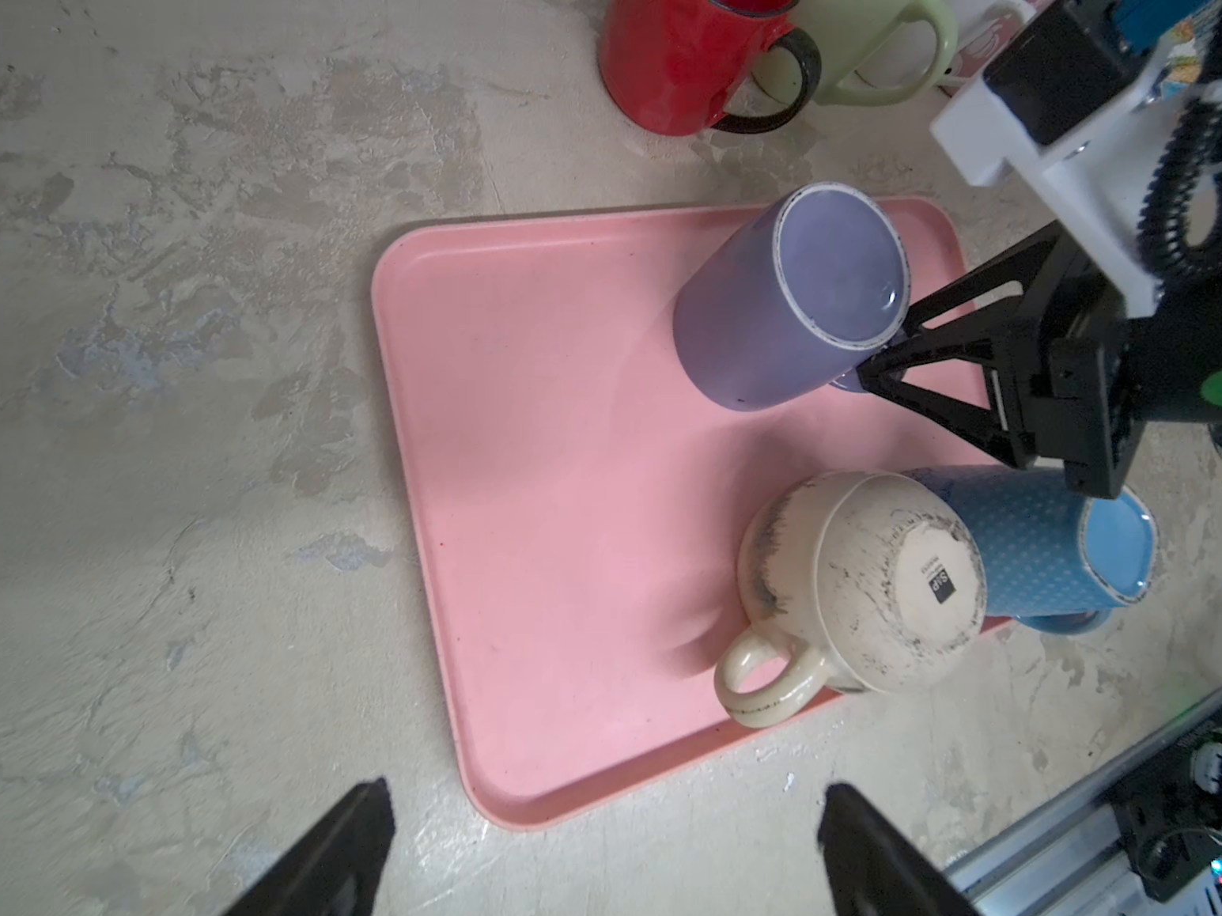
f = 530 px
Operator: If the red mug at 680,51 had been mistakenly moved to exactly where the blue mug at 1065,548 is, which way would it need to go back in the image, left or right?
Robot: left
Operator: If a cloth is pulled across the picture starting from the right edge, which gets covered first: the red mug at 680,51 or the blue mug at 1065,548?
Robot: the blue mug
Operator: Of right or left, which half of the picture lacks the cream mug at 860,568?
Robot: left
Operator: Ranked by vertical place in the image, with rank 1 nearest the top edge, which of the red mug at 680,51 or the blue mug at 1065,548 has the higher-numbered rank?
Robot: the blue mug
